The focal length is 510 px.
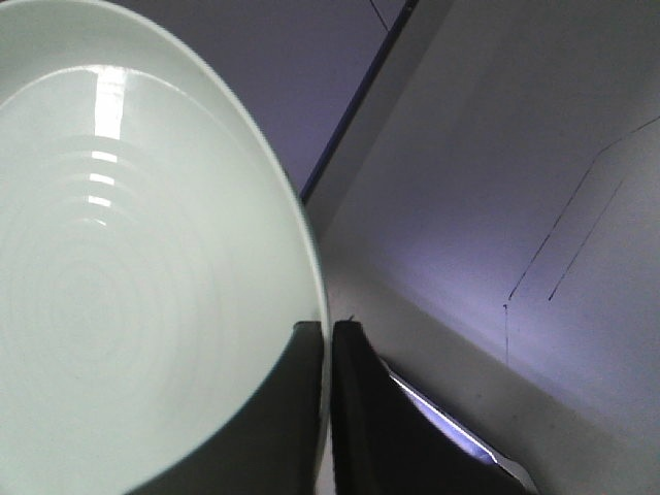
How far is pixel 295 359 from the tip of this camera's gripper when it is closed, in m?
0.03

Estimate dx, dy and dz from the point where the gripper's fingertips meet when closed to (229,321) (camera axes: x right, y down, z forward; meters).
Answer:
(-0.029, -0.004, 0.026)

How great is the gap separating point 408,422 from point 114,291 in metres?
0.11

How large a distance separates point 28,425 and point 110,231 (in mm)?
70

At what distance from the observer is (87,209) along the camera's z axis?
0.16m

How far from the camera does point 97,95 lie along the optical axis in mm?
156

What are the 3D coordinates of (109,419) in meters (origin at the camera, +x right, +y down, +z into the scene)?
(-0.067, 0.058, 0.157)

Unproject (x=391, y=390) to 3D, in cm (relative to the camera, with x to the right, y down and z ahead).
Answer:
(1.0, 2.7, 8.6)

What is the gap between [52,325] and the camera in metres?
0.16

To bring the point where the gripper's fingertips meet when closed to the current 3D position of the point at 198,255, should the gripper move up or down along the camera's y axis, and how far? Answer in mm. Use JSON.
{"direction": "up", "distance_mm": 23}

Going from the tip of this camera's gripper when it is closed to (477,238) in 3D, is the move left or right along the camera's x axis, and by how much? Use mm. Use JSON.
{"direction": "right", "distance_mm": 278}

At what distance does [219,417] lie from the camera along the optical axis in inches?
5.75

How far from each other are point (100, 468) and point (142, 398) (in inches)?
1.03

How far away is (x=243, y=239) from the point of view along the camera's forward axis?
14.4 centimetres

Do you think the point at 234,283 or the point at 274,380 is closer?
the point at 274,380

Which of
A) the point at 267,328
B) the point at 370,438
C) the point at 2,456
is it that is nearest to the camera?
the point at 370,438

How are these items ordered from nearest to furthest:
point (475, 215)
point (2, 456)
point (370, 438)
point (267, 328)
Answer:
point (370, 438) < point (267, 328) < point (2, 456) < point (475, 215)

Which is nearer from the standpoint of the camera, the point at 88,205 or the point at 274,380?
the point at 274,380

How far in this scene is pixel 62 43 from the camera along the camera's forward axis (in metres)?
0.15

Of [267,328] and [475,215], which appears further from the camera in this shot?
[475,215]

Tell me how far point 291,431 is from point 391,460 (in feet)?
0.05

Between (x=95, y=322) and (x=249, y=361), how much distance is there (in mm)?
53

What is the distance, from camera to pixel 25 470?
0.16m

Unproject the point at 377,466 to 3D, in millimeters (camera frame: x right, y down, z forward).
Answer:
(6, 29, 64)

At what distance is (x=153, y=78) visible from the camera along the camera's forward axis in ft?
0.49

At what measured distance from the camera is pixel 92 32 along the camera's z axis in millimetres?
144

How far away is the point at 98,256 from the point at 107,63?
58mm
